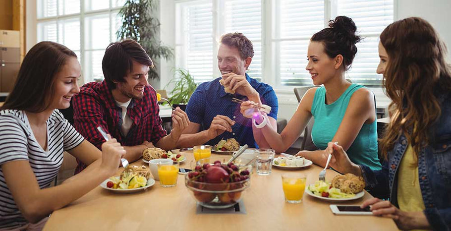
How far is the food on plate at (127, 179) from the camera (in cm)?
146.7
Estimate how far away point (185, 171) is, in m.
1.730
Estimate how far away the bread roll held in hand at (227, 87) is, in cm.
256.1
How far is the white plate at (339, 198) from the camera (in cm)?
133.9
